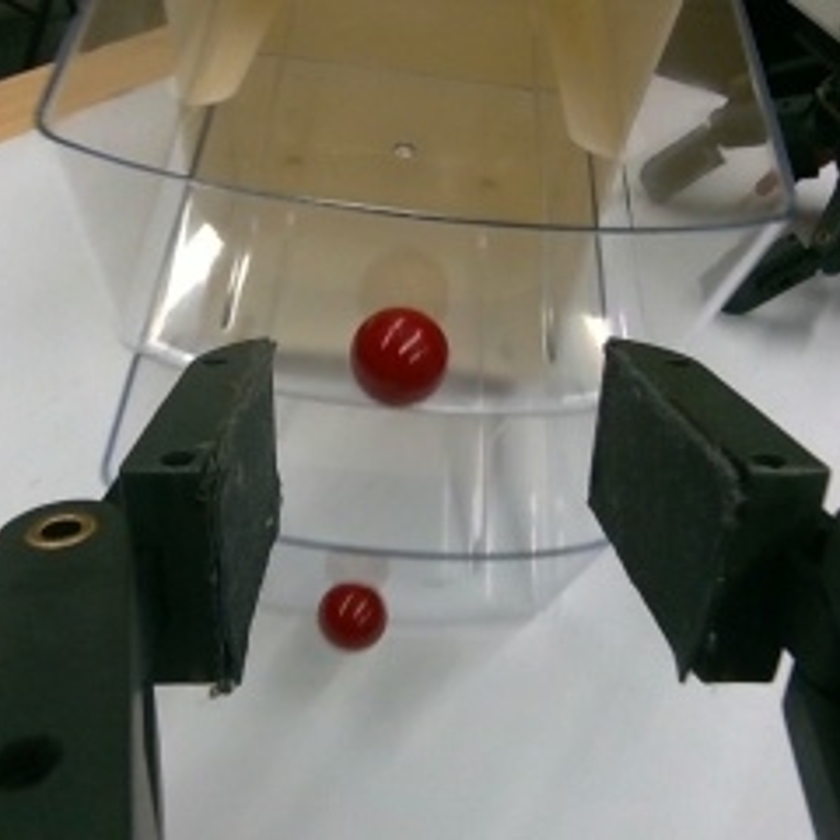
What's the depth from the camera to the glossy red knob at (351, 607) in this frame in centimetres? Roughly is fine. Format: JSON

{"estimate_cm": 18}

